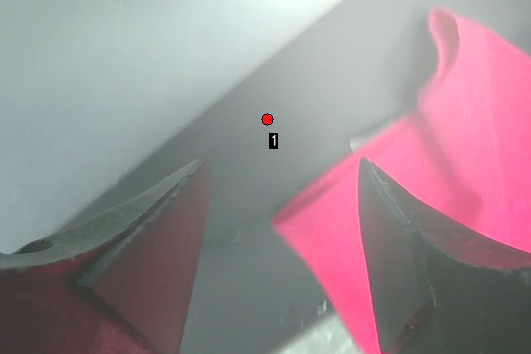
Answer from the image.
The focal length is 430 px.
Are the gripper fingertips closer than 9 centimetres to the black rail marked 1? Yes
